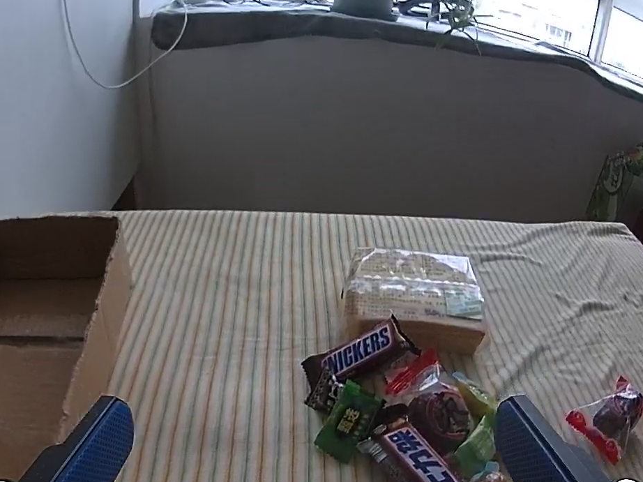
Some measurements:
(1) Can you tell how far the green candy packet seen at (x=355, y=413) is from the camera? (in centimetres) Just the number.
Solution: 24.7
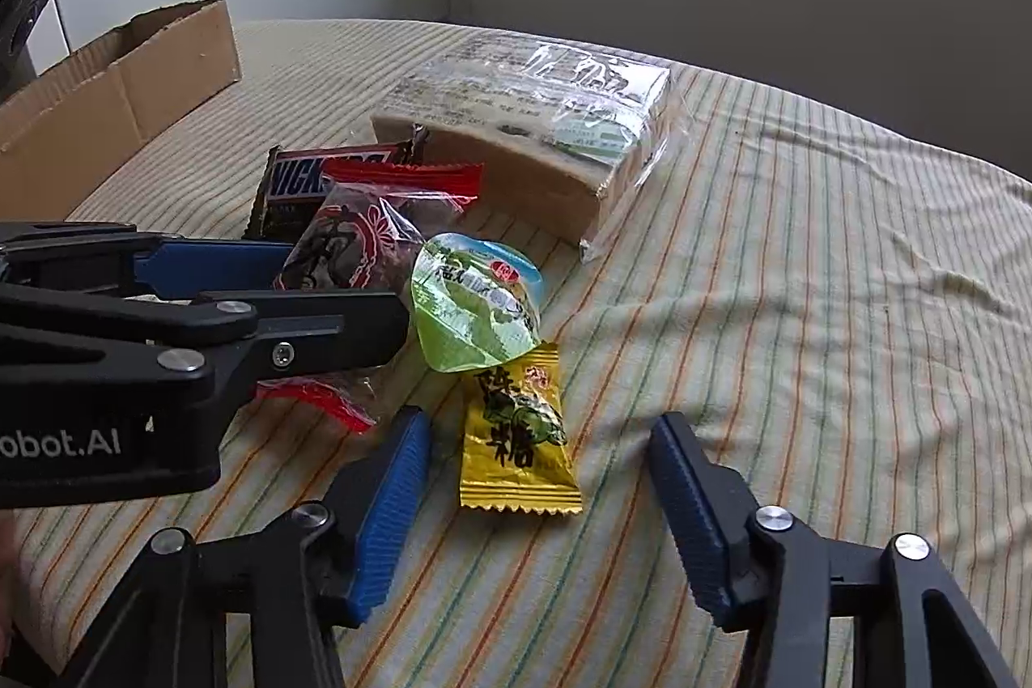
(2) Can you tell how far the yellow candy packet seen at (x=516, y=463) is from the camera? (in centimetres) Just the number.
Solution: 10.8
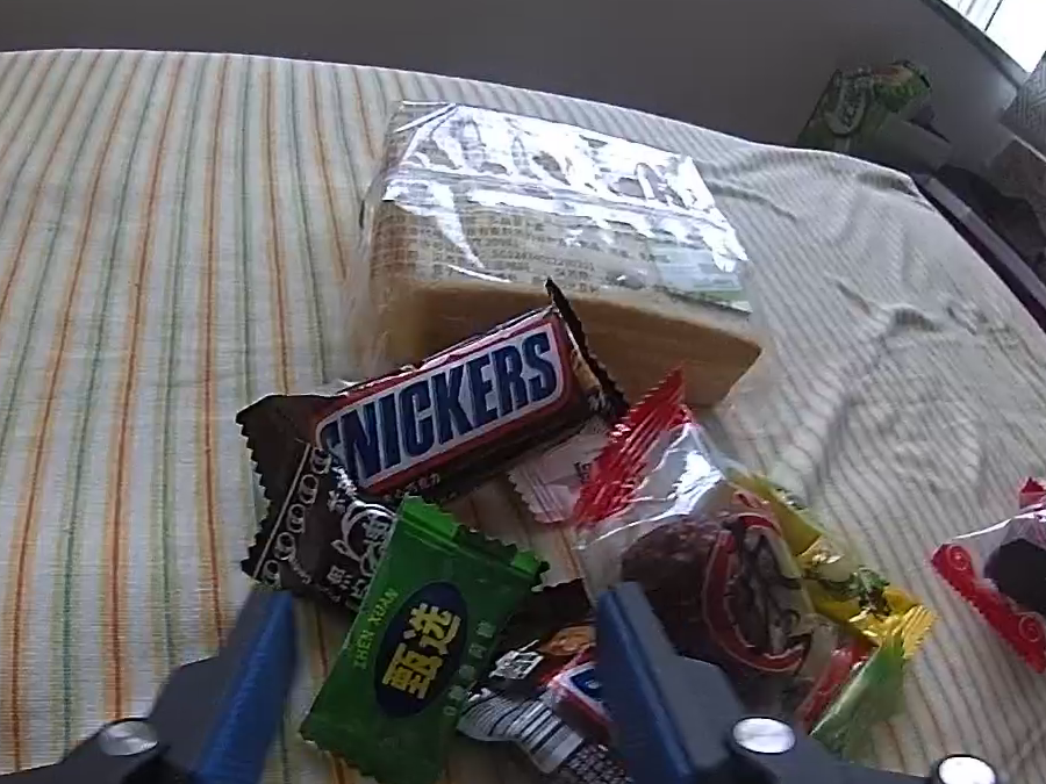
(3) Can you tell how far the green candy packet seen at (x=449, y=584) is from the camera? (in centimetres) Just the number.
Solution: 11.2
